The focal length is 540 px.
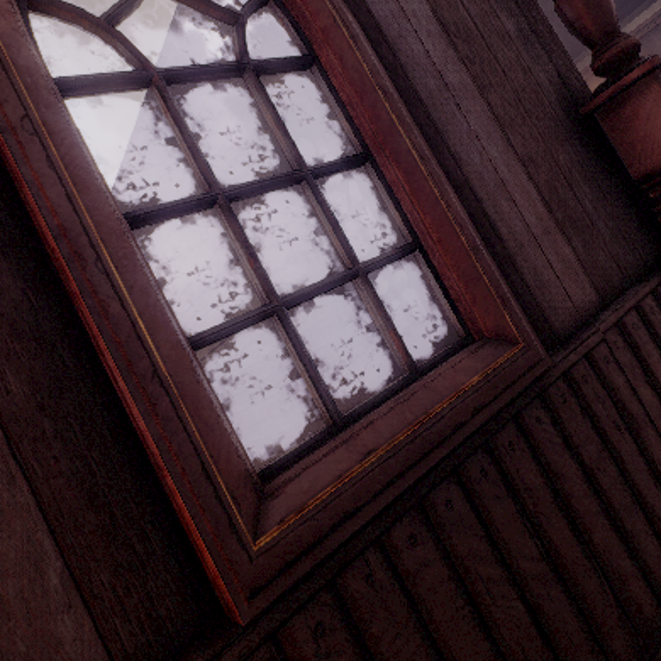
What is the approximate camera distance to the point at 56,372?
3.58 feet

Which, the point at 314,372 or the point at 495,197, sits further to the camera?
the point at 495,197

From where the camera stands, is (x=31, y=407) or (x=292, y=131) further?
(x=292, y=131)

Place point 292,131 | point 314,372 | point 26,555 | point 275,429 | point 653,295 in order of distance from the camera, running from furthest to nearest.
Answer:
point 275,429
point 292,131
point 653,295
point 314,372
point 26,555

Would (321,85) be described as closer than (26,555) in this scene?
No

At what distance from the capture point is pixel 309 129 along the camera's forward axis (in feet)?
13.4

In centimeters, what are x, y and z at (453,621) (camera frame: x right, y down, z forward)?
(29, 68, 133)

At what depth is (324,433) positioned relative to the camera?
136 cm

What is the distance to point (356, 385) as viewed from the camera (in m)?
5.00

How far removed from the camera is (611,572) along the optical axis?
1.65 m

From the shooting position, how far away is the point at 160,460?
1.08 meters

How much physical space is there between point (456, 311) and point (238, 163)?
3.89 metres

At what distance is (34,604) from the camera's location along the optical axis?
0.97m

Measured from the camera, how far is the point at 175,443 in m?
1.08

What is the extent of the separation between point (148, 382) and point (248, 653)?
56cm

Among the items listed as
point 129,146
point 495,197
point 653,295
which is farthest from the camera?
point 129,146

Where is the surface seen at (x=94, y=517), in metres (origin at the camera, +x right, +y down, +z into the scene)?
(-0.45, 0.35, 1.05)

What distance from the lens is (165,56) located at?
433 cm

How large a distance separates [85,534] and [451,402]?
0.92 metres

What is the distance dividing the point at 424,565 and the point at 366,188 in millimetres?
1150

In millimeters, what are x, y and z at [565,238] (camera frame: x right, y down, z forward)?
(943, -376, 2149)

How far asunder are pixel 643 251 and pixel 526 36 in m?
1.17

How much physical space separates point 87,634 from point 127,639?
0.07m
